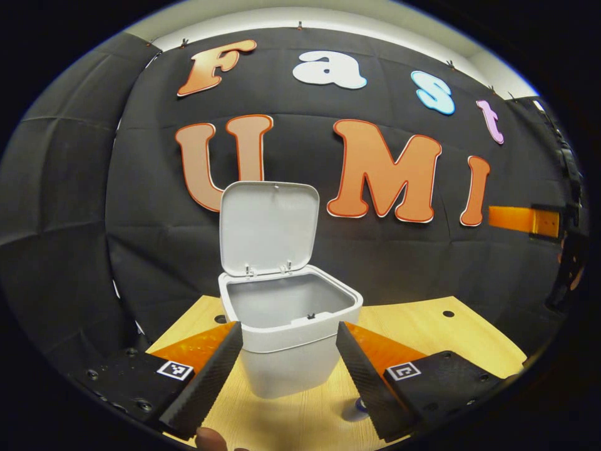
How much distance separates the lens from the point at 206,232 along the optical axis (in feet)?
2.232

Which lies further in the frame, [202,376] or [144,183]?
[144,183]

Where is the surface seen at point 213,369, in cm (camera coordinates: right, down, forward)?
(-4.5, 8.8, 7.3)

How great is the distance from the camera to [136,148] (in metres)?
0.534

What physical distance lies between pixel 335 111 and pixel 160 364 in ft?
2.355

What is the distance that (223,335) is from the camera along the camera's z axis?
4.53 inches

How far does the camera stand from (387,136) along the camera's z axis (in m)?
0.562

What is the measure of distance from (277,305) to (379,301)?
507 millimetres

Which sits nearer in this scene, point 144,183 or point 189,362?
point 189,362

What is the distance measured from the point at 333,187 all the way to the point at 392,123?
13.49 inches

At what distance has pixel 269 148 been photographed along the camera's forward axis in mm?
579

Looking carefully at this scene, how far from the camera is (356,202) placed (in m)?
0.626

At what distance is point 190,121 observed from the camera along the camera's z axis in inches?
21.60

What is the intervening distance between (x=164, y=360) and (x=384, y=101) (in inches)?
32.47

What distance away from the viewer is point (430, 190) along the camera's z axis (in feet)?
1.988

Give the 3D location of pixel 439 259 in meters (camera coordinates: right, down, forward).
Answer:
(0.600, 0.158, 0.704)

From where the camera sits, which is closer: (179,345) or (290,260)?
(179,345)
